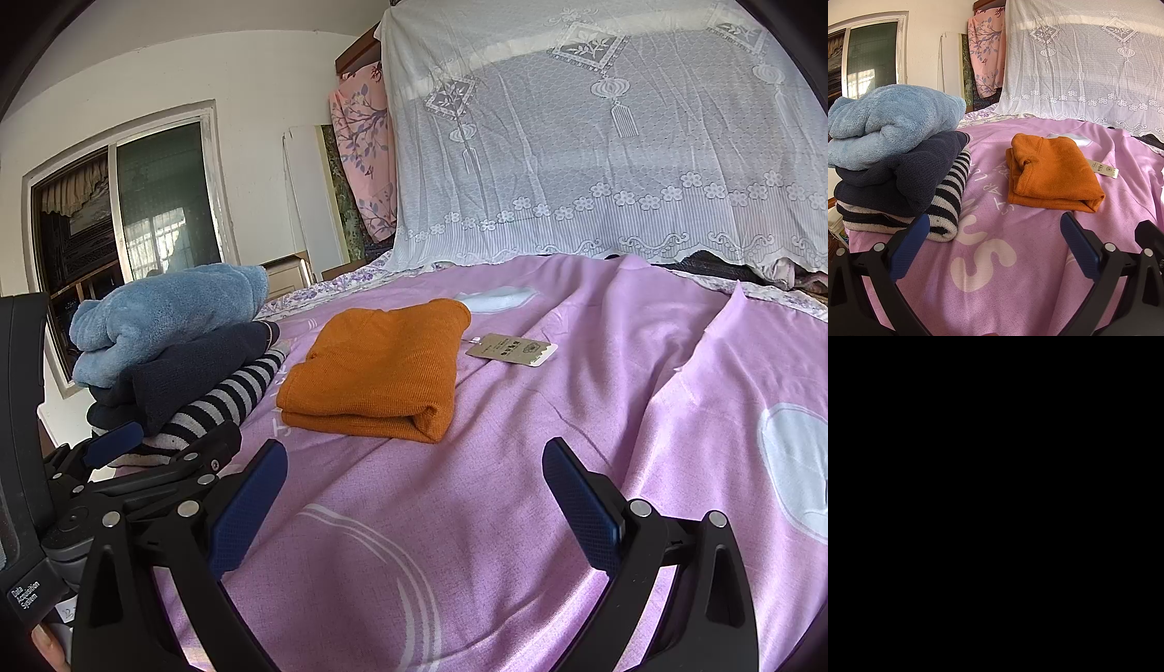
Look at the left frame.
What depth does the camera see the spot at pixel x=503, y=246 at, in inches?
It's roughly 31.7 inches from the lens.
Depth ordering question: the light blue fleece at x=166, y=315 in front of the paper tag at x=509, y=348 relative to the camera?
Yes
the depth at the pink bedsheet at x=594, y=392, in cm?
I'd say 23.5 centimeters.
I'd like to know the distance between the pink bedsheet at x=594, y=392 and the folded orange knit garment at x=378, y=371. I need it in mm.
Looks like 189 millimeters.
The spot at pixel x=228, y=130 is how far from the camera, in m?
Maybe 1.038 meters.
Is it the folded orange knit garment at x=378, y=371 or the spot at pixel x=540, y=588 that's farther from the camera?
The folded orange knit garment at x=378, y=371, by depth.
